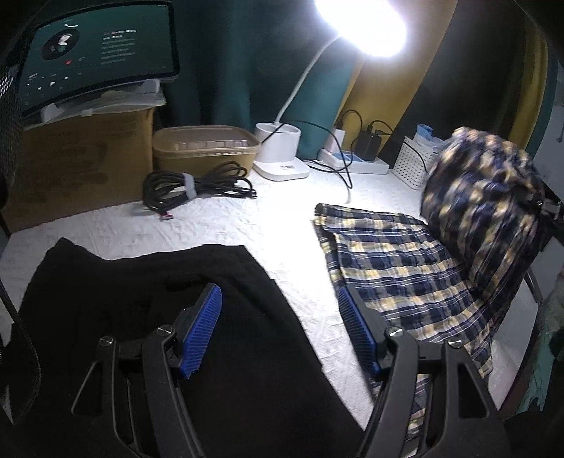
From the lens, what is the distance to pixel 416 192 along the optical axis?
478mm

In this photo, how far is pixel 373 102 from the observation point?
39.6cm

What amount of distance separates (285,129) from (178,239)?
283mm

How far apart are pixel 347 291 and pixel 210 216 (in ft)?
0.64

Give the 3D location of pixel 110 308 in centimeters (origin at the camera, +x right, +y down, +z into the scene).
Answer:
(-12.9, 5.6, 12.1)

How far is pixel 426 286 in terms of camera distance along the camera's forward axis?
223 mm

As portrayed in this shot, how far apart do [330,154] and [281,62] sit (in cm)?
22.6

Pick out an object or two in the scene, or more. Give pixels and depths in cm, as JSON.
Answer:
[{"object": "lamp-lit table", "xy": [268, 229], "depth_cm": 25.9}]

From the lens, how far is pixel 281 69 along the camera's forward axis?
284 millimetres

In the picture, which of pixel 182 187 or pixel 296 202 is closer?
pixel 182 187

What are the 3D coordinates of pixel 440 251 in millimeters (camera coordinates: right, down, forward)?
(255, 26, 277)

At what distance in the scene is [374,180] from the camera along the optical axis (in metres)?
0.46

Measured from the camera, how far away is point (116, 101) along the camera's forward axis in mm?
139

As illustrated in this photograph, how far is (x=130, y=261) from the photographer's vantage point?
0.537 feet

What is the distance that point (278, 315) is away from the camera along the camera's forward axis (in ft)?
0.54

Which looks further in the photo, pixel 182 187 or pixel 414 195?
pixel 414 195

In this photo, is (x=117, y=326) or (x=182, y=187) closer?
(x=117, y=326)
